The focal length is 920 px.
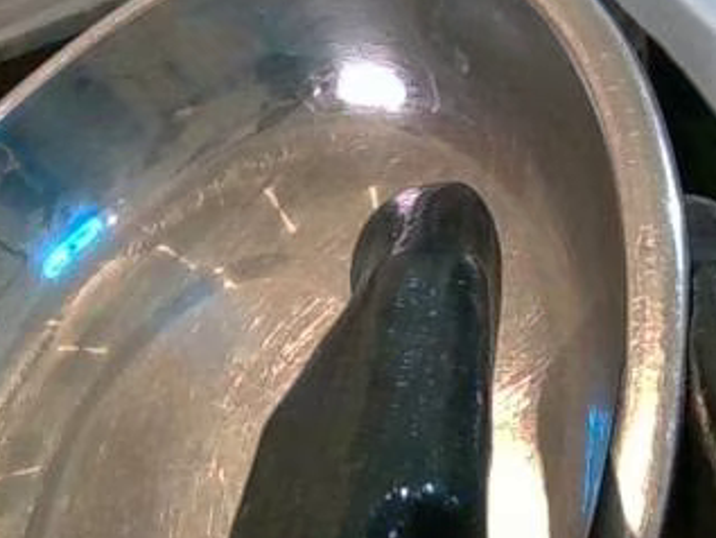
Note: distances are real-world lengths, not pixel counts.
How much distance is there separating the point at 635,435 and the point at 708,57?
298 millimetres

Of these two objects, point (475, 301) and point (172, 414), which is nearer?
point (475, 301)

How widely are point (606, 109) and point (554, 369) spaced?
3.9 cm

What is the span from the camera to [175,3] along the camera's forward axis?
0.574ft

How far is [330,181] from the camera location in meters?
0.173

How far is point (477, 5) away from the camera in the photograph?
0.434 feet

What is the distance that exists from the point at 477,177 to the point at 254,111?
5.9 centimetres

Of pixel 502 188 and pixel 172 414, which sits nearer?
pixel 502 188

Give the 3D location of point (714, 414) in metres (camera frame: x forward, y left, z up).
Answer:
(0.066, -0.026, -0.011)

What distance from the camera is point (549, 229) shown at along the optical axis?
127 millimetres

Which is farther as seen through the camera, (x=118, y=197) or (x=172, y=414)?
(x=118, y=197)

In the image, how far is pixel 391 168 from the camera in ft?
0.536

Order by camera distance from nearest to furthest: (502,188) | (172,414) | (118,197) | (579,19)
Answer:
(579,19) → (502,188) → (172,414) → (118,197)

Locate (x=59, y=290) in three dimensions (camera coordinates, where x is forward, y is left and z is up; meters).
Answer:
(0.201, 0.061, -0.004)

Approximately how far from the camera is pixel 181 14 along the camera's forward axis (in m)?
0.176

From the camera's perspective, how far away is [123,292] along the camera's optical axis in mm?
196

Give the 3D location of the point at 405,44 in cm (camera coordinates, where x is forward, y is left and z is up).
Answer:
(15.7, -0.8, 3.9)

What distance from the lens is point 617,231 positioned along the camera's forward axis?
0.270ft

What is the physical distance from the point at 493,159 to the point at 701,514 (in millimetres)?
85

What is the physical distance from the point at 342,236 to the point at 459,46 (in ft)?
0.137

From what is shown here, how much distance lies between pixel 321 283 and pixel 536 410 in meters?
0.057

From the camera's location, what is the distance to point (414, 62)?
157mm

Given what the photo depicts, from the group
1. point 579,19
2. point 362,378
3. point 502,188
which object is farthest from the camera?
point 502,188
